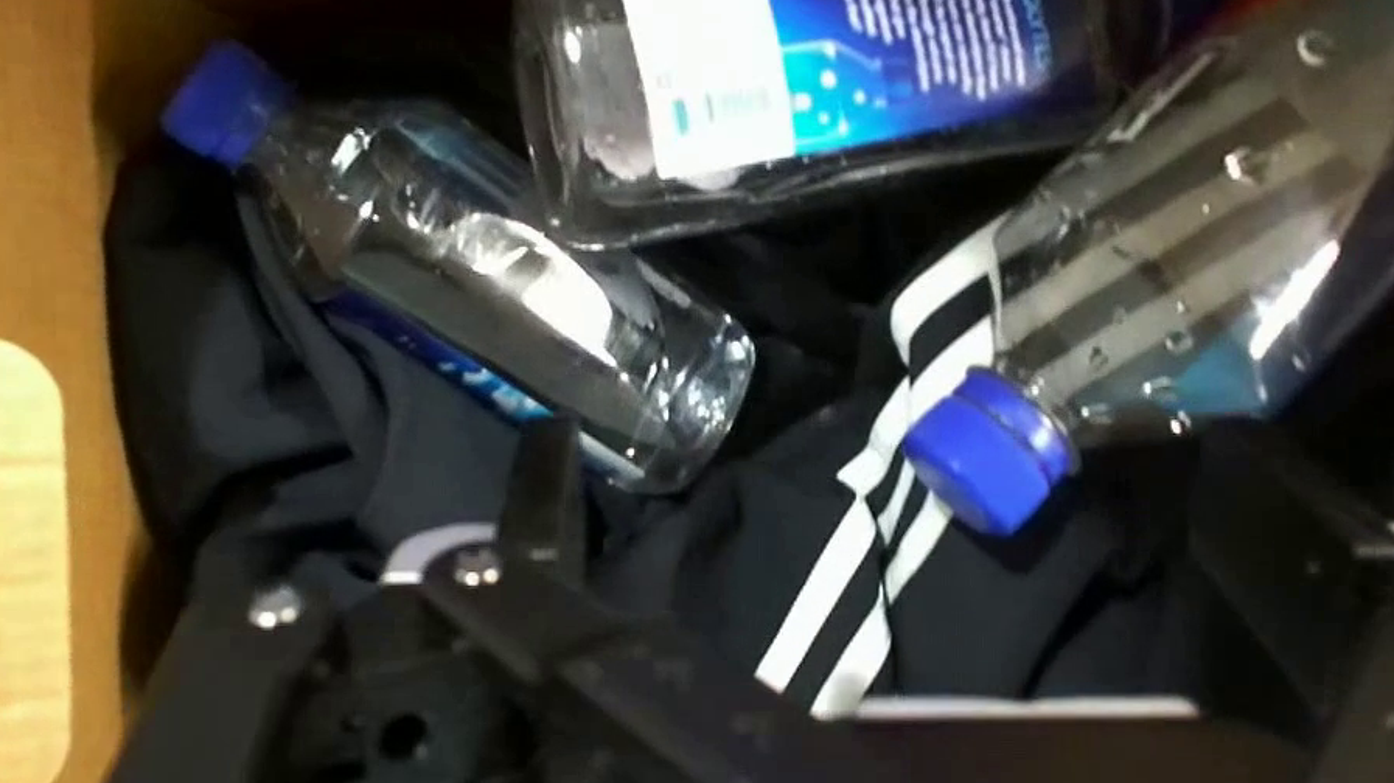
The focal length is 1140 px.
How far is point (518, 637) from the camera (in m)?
0.105
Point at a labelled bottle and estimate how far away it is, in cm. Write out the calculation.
Position in the image: (833, 55)
Edge pixels: (520, 105), (1114, 20)
Apparent span = √((1114 - 520)² + (105 - 20)²) = 600 px
Physical span ≈ 13.6 cm
Depth = focal length · physical span / apparent span = 1140 · 13.6 / 600 = 25.8 cm
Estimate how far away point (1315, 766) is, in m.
0.080
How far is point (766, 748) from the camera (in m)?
0.084
